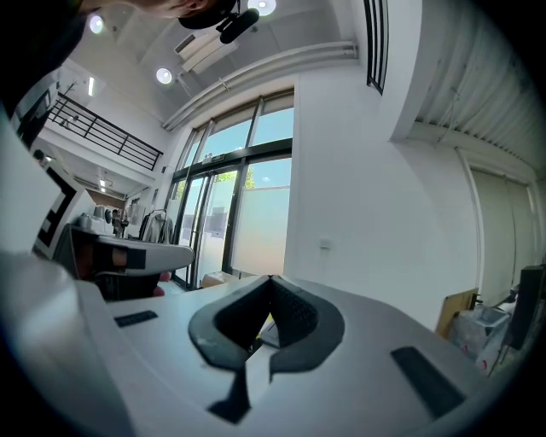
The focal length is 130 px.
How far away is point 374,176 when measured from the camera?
1033mm

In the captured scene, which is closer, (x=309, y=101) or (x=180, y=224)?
(x=309, y=101)

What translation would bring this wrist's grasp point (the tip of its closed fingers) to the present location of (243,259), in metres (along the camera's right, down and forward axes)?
(-0.394, 0.578, 1.562)

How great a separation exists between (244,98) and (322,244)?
11.945ft

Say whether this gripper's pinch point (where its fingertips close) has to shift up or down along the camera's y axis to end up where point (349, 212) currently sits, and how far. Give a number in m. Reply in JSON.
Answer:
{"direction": "up", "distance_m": 0.059}

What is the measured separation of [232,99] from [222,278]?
385.1 cm

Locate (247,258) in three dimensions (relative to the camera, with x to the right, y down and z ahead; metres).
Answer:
(-0.337, 0.597, 1.648)

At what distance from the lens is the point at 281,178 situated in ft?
5.873

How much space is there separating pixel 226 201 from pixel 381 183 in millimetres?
2114

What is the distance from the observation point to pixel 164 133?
3.266 meters

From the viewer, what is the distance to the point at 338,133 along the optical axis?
1.260 meters

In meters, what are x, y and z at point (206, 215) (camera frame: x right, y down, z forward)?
(-1.226, 0.035, 2.196)

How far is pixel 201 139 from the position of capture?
9.543 ft

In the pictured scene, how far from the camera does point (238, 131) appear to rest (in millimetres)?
2441

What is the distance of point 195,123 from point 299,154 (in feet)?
12.728

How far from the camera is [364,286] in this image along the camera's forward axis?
0.865 metres

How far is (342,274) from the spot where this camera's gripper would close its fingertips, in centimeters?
115.1

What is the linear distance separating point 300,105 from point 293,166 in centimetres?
113.3

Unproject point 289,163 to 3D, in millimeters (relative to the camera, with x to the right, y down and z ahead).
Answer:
(244, -740, 1815)

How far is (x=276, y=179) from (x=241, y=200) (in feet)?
2.041

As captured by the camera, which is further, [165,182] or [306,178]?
[165,182]

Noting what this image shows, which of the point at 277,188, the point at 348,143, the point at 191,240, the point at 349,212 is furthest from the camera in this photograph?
the point at 191,240

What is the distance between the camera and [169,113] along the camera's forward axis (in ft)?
9.818

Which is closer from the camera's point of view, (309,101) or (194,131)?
(309,101)

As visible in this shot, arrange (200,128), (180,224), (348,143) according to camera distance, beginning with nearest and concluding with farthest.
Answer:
1. (348,143)
2. (180,224)
3. (200,128)

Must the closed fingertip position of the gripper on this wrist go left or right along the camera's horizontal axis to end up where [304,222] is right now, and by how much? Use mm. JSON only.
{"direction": "right", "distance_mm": 304}

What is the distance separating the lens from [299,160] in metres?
1.371
